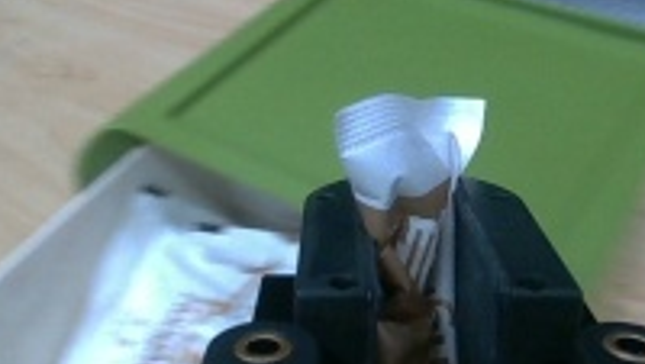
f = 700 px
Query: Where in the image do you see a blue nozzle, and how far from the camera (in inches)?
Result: I can't see the blue nozzle here.
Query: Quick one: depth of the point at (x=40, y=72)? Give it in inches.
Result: 18.4 inches
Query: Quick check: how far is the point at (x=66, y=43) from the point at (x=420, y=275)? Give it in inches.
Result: 17.8 inches
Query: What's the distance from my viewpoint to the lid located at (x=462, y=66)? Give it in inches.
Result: 8.7 inches
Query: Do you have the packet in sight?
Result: yes
